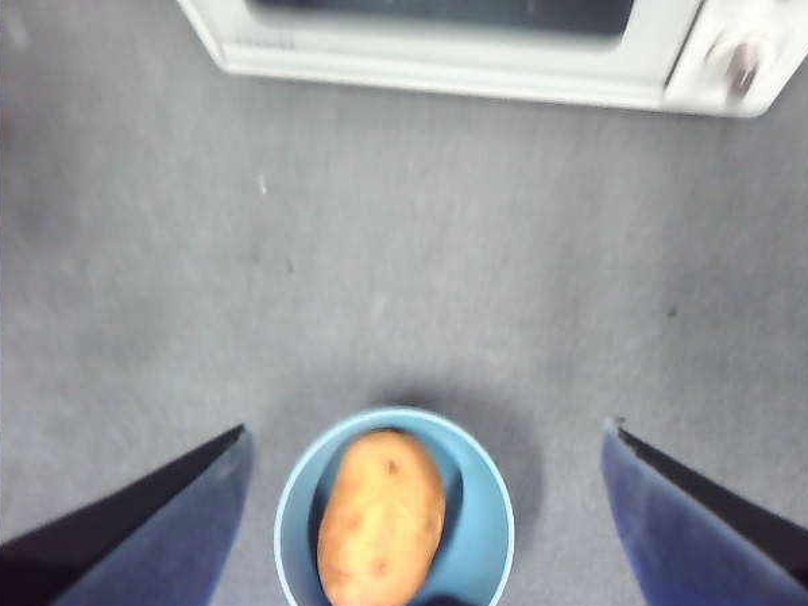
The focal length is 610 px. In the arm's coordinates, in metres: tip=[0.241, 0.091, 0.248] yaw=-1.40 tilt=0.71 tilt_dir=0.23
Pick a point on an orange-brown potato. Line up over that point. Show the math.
Orange-brown potato: at (383, 522)
Where the gripper would land: (453, 499)
Gap right in the image ~ -0.033 m
Gap up in the image ~ -0.014 m
Image right, in the arm's axes = (cos(yaw), sin(yaw)) = (cos(-1.40), sin(-1.40)) = (0.170, -0.985)
Image up, in the arm's axes = (-sin(yaw), cos(yaw)) = (0.985, 0.170)
Move = gap right * image right + gap up * image up = -0.033 * (0.170, -0.985) + (-0.014) * (0.985, 0.170) = (-0.019, 0.030) m
Target = tip + move = (0.241, 0.091) + (-0.019, 0.030) = (0.222, 0.121) m
Distance to move = sqrt((-0.019)**2 + 0.030**2) = 0.036 m
Already lined up (within 0.02 m)? 0.036 >= 0.02, so no
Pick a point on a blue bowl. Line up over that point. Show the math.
Blue bowl: at (483, 539)
Where the gripper would land: (453, 499)
Gap right in the image ~ 0.016 m
Gap up in the image ~ -0.021 m
Image right, in the arm's axes = (cos(yaw), sin(yaw)) = (cos(-1.40), sin(-1.40)) = (0.170, -0.985)
Image up, in the arm's axes = (-sin(yaw), cos(yaw)) = (0.985, 0.170)
Move = gap right * image right + gap up * image up = 0.016 * (0.170, -0.985) + (-0.021) * (0.985, 0.170) = (-0.018, -0.019) m
Target = tip + move = (0.241, 0.091) + (-0.018, -0.019) = (0.223, 0.072) m
Distance to move = sqrt((-0.018)**2 + (-0.019)**2) = 0.026 m
Already lined up (within 0.02 m)? 0.026 >= 0.02, so no
